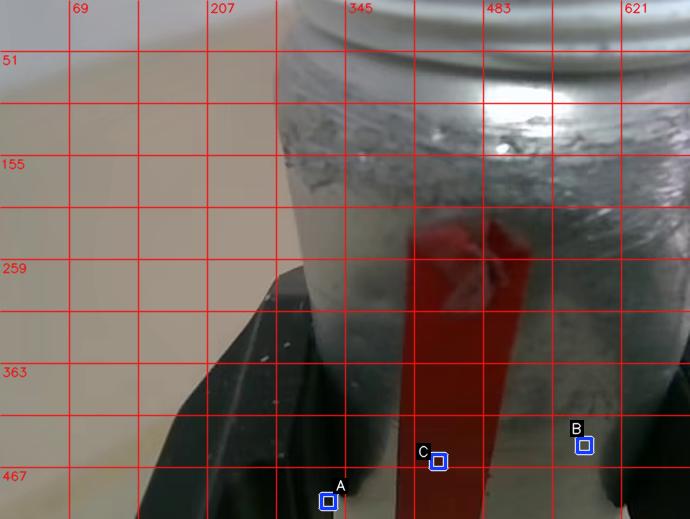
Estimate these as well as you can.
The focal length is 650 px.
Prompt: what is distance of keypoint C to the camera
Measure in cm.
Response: Somewhere near 6.5cm.

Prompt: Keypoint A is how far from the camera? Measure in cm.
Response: Estimated at 7.6cm.

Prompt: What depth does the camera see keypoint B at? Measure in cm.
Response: Approximately 6.4cm.

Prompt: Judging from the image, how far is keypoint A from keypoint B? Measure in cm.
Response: About 3.0cm, straight-line.

